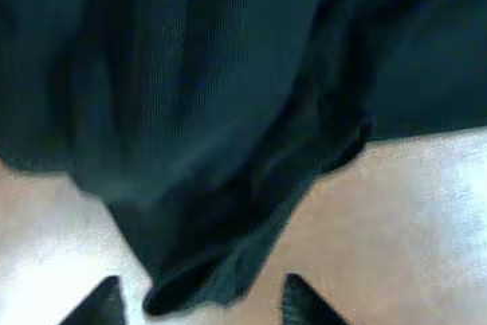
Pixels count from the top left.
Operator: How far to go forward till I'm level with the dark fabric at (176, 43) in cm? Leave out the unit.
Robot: 10
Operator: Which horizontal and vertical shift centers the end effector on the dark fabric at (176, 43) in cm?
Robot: left 1 and up 3
